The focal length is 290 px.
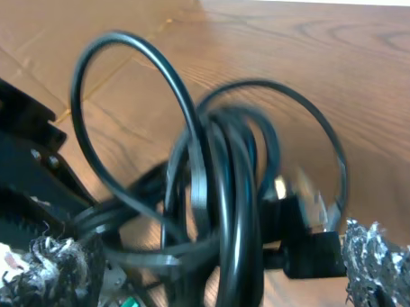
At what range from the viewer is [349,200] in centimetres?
40.4

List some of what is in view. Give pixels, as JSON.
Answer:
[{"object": "cable", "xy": [232, 175]}, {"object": "plug", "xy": [313, 251]}]

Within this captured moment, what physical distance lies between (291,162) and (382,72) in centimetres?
23.7

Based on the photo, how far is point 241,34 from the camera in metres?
0.783

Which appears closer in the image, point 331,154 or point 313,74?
point 331,154

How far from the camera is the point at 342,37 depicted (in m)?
0.607

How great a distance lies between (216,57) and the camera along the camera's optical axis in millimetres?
773

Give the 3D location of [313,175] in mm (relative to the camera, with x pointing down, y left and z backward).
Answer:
(35, -170, -451)

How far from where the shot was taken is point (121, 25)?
96.9cm

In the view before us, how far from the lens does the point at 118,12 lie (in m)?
0.943

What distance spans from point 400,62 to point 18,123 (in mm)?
581

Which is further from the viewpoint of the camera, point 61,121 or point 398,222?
point 61,121

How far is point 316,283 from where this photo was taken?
36.3 cm

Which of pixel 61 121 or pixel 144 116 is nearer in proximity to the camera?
pixel 144 116

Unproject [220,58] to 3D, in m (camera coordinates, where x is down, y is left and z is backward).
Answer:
(-0.246, -0.041, -0.761)

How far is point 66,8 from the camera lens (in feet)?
2.809

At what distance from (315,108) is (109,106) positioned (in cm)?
59.3

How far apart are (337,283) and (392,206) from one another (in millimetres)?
126
